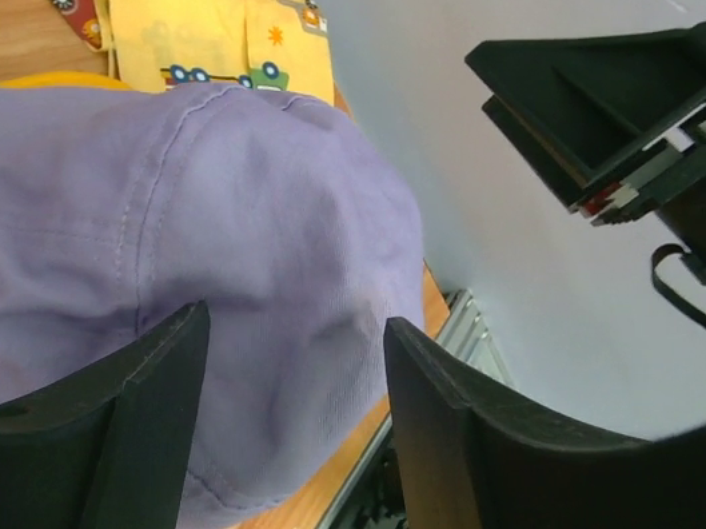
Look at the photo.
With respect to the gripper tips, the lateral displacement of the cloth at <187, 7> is 108 millimetres to the left.
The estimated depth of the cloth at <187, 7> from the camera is 467 millimetres.
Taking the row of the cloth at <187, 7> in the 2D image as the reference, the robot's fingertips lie below it.
